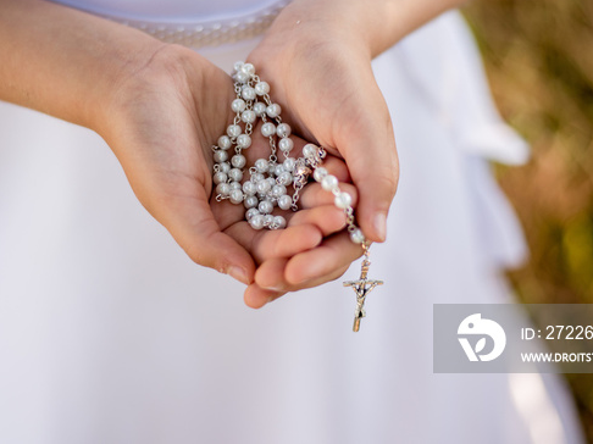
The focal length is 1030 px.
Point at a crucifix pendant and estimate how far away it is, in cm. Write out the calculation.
Pixel: (361, 290)
Edge pixels: (355, 331), (366, 251)
Size in pixels = √((366 - 355)² + (331 - 251)²) = 81 px
Physical size ≈ 3.4 cm
Depth = focal length · physical size / size in pixels = 1030 · 3.4 / 81 = 43.2 cm
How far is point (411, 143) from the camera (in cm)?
55.7
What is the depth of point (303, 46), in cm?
43.8
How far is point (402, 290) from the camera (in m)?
0.54
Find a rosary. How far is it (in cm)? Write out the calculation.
Pixel: (277, 172)
Edge pixels: (233, 75), (362, 316)
Size in pixels = √((362 - 233)² + (316 - 75)²) = 273 px
Physical size ≈ 12.1 cm
Depth = focal length · physical size / size in pixels = 1030 · 12.1 / 273 = 45.7 cm
